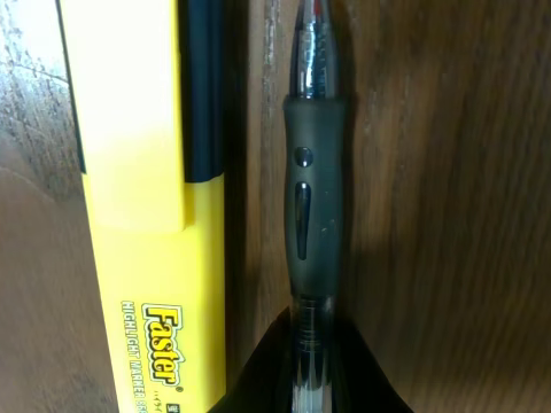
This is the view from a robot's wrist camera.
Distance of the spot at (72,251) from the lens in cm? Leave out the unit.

8.7

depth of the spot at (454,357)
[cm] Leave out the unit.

9.6

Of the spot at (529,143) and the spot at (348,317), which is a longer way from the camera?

spot at (348,317)

